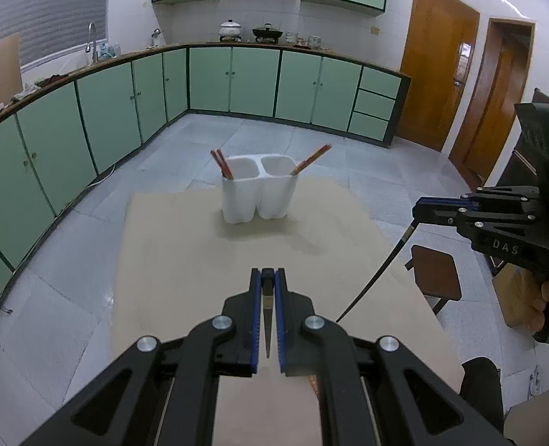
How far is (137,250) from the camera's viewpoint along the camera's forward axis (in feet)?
1.390

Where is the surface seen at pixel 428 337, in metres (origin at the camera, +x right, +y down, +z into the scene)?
(0.293, 0.217, 0.351)

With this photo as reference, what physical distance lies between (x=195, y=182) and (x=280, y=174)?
1093mm

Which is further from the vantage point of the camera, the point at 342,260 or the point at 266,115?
the point at 266,115

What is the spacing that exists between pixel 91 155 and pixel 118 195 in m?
0.348

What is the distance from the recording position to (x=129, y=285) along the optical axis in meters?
0.368

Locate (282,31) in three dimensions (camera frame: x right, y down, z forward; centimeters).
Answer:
(10.7, -205.4, 199.1)

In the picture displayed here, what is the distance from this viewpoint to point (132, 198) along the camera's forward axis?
1.739 feet

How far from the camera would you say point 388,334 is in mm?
358

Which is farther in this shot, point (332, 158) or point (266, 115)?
point (266, 115)

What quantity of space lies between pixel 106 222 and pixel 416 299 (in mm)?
1413

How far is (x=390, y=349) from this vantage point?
2.55 inches

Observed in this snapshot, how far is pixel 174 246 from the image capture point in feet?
1.459

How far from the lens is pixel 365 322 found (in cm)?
37.5

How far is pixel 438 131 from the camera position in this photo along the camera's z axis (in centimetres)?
235.5

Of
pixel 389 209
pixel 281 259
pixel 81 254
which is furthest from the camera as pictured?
pixel 389 209

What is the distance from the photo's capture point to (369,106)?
1.945m

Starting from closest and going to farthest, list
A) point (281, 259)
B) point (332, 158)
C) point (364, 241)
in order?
point (281, 259), point (364, 241), point (332, 158)

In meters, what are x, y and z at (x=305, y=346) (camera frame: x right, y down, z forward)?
(0.011, 0.042, 0.075)

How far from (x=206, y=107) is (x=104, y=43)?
51.92 inches

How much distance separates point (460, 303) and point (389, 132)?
173.1 centimetres

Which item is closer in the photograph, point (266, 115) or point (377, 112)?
point (377, 112)

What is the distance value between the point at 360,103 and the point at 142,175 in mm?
1942
